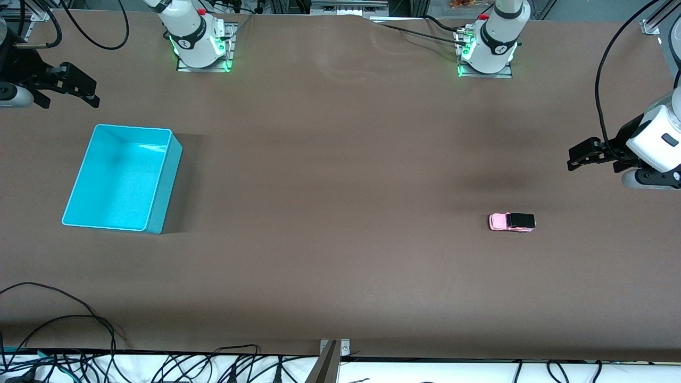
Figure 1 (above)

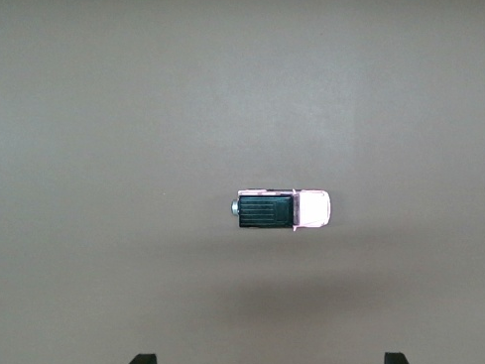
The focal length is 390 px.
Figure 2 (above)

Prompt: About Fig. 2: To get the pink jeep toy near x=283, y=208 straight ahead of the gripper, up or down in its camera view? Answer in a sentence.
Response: It has to go up to point at the pink jeep toy near x=283, y=208.

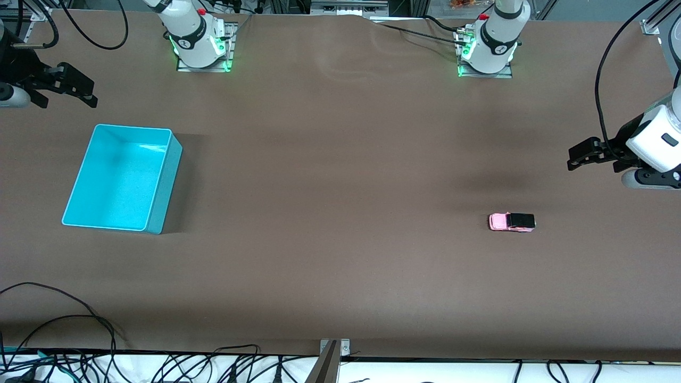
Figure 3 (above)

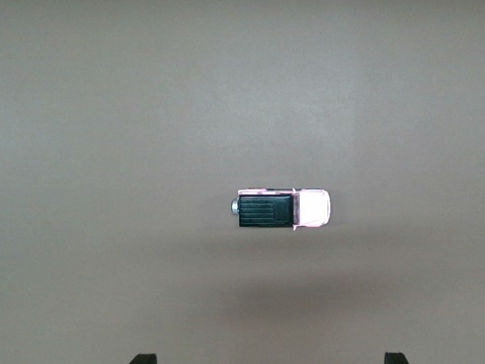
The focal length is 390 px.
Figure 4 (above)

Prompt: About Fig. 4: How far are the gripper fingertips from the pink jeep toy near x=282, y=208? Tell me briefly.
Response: 34.2 cm from the fingertips.

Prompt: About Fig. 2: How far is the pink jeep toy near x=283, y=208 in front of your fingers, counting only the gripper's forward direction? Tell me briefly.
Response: 33.9 cm more.

